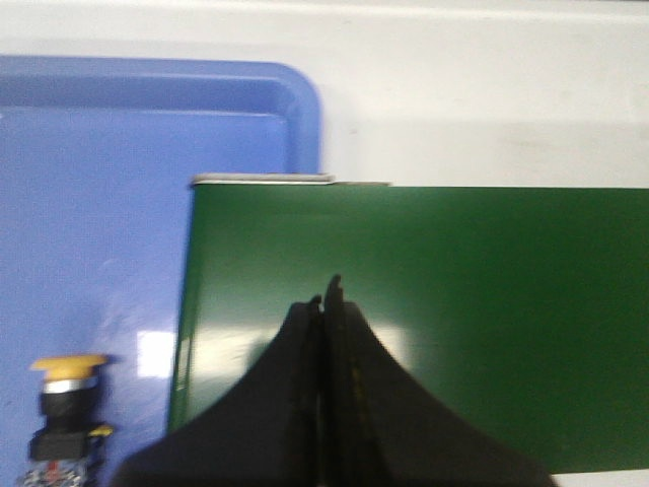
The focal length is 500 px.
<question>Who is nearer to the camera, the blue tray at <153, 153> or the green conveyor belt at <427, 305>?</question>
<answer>green conveyor belt</answer>
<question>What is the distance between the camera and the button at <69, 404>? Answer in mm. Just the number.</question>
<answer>274</answer>
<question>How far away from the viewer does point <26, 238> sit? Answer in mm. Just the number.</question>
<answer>325</answer>
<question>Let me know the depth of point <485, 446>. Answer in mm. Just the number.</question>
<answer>63</answer>
